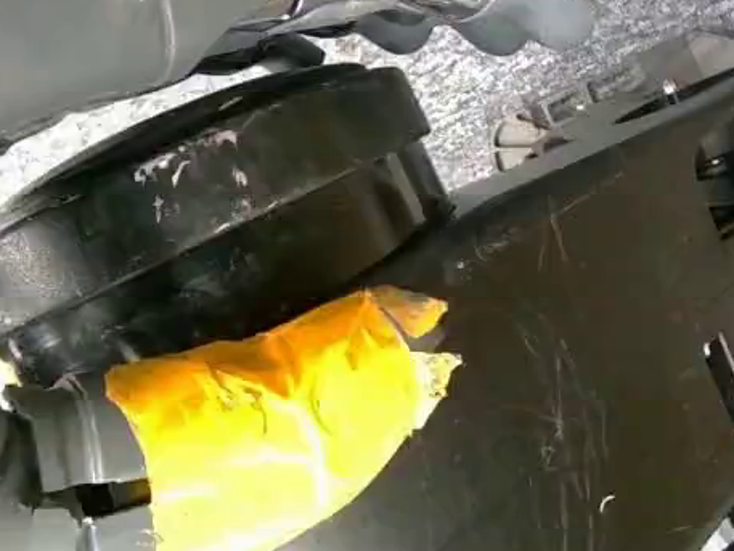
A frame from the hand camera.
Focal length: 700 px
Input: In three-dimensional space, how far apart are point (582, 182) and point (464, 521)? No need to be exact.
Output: about 7 centimeters
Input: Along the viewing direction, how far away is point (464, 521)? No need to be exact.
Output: about 12 centimeters
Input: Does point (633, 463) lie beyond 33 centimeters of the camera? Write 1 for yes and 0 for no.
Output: 0
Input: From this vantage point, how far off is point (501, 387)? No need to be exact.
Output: about 13 centimeters
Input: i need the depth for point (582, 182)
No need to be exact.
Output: about 14 centimeters
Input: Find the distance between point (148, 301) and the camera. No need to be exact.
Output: about 12 centimeters
